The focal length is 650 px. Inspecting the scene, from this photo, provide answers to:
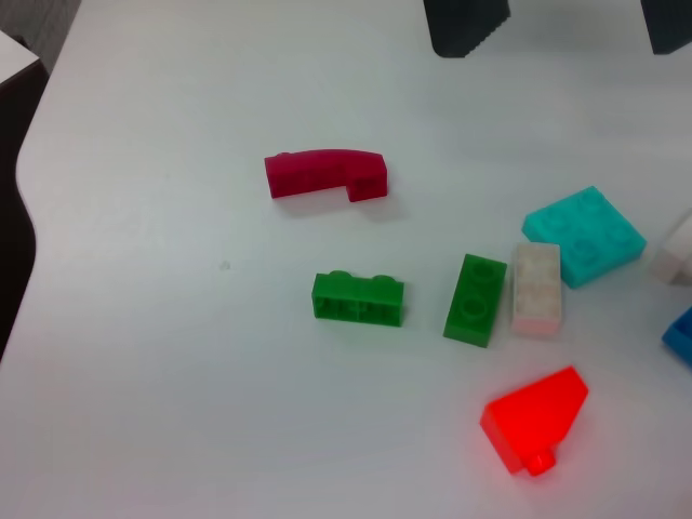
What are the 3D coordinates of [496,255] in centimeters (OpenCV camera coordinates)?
(5.5, -0.3, 24.8)

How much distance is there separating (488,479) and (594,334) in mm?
65

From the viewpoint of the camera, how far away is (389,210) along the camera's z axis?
262 millimetres

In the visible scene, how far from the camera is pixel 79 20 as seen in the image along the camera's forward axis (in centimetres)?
33.7

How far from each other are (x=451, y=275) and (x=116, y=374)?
0.405ft

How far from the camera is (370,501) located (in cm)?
19.9

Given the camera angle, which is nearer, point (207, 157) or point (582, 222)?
point (582, 222)

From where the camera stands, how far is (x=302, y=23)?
33.1 cm

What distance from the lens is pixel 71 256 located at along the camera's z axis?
0.832ft

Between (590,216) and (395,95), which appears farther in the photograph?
(395,95)

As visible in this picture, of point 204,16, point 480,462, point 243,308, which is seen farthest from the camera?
point 204,16

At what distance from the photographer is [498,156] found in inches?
10.88

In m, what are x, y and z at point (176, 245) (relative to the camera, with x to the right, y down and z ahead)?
(-0.068, -0.007, 0.256)

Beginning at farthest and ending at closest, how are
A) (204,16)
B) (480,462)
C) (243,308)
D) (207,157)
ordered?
(204,16) > (207,157) > (243,308) > (480,462)

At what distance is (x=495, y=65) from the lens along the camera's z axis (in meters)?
0.31

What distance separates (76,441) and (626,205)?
217 mm

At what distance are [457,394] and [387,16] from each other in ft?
0.67

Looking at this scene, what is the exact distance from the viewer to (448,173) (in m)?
0.27

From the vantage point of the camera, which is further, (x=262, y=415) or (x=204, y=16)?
(x=204, y=16)

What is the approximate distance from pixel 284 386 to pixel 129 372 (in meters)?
0.05

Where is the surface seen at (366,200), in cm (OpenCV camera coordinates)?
(0.5, -2.6, 26.5)

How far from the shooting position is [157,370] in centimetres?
22.5

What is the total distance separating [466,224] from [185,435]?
0.424 feet
